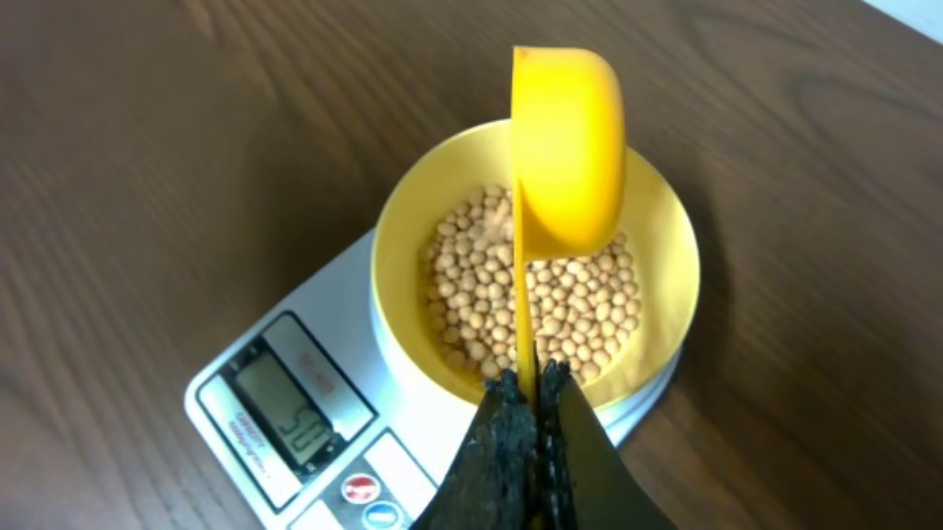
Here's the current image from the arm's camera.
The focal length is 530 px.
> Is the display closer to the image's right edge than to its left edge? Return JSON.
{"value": "no"}
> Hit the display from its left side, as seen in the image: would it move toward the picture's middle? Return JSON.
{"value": "yes"}
